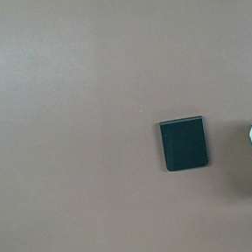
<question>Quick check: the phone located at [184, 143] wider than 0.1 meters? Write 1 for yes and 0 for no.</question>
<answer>0</answer>
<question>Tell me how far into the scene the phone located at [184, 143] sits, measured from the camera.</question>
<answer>About 571 millimeters</answer>
